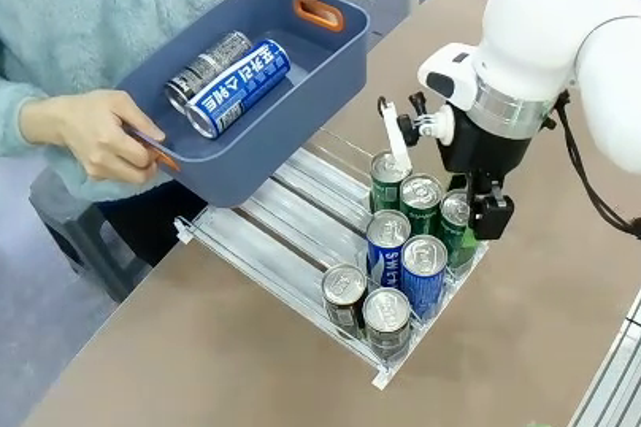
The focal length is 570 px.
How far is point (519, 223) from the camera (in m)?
0.802
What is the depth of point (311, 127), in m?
0.653
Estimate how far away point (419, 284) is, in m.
0.643
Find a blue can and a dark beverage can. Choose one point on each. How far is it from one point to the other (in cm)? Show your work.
Blue can: at (240, 88), depth: about 62.4 cm
Dark beverage can: at (345, 283), depth: about 63.5 cm
Gap in the image plane: about 25.4 cm
Depth gap = 63.5 - 62.4 = 1.1 cm
Straight-line distance = sqrt(gap in the image plane^2 + depth gap^2) = sqrt(25.4^2 + 1.1^2) = 25.4 cm
